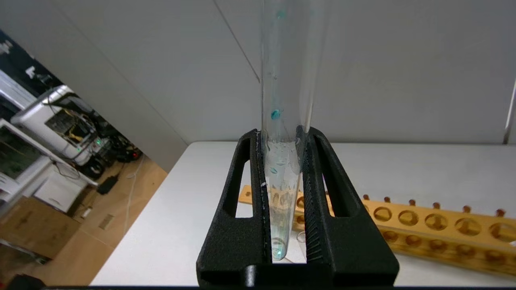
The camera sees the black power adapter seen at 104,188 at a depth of 260 cm.
